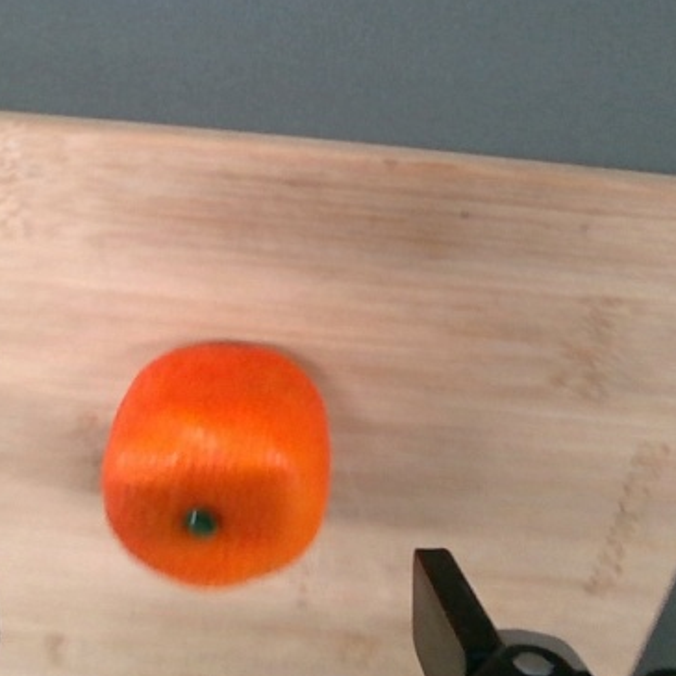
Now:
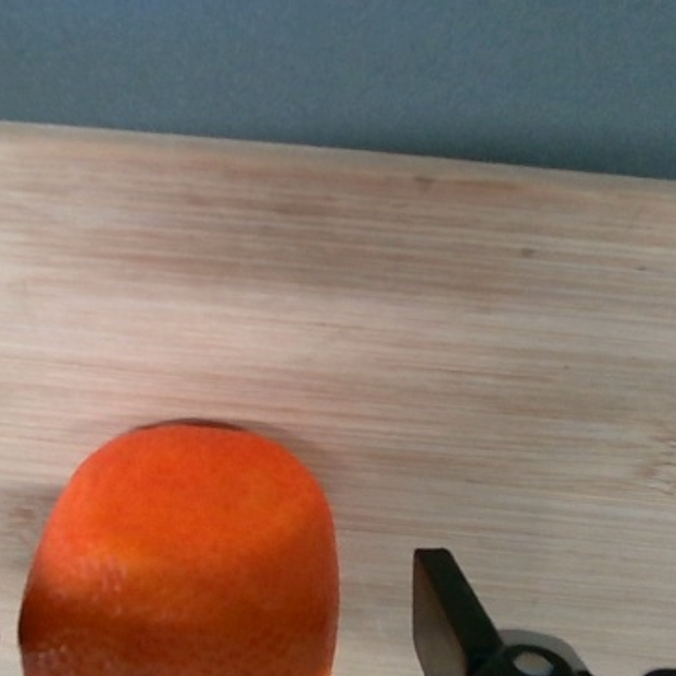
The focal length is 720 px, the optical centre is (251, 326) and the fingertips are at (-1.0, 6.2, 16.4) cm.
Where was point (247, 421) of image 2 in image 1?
[263, 342]
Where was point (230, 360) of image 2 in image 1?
[251, 294]
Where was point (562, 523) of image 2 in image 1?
[497, 422]
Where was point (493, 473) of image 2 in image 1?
[445, 382]
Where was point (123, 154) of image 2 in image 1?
[177, 143]
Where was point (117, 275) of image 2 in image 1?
[170, 230]
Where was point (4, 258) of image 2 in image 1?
[88, 218]
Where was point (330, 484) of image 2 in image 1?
[324, 391]
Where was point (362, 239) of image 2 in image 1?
[346, 205]
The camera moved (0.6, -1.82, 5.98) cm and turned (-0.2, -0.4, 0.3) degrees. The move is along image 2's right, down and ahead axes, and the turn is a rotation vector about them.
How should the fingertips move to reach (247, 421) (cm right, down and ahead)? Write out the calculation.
In image 1: (263, 342)
Lens distortion: small
With the camera's turn undone = (263, 342) rotated by (0.2, 0.4, -0.3) degrees = (268, 339)
Parallax in y = 339 - 421 = -82 px
Pixels from centre = 339 - 326 = 13 px
Depth = (focal length * move down - pixels from centre * move ahead) / parallax = (720 * (-1.82) - 13 * 5.98) / (-82) = (-1310.4 - 77.74) / (-82) = -1388.14 / (-82) = 16.9 cm
Right of the camera = (x - centre x) * depth / focal length = (247 - 251) * 16.9 / 720 = -0.1 cm
Down from the camera = (y - centre y) * depth / focal length = (421 - 326) * 16.9 / 720 = 2.2 cm
Offset = (right, down, depth) - fingertips = (-0.1, 2.2, 16.9) - (-1.0, 6.2, 16.4) = (0.9, -4.0, 0.5) cm
Would closing now pinch that exact spot? no
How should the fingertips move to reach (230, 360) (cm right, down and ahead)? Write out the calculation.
In image 1: (251, 294)
Lens distortion: small
With the camera's turn undone = (251, 294) rotated by (0.2, 0.4, -0.3) degrees = (256, 291)
Parallax in y = 291 - 360 = -69 px
Pixels from centre = 291 - 326 = -35 px
Depth = (focal length * move down - pixels from centre * move ahead) / parallax = (720 * (-1.82) - (-35) * 5.98) / (-69) = (-1310.4 - (-209.3)) / (-69) = -1101.1 / (-69) = 16.0 cm
Right of the camera = (x - centre x) * depth / focal length = (230 - 251) * 16.0 / 720 = -0.5 cm
Down from the camera = (y - centre y) * depth / focal length = (360 - 326) * 16.0 / 720 = 0.8 cm
Offset = (right, down, depth) - fingertips = (-0.5, 0.8, 16.0) - (-1.0, 6.2, 16.4) = (0.5, -5.4, -0.4) cm
Would closing now pinch that exact spot? no
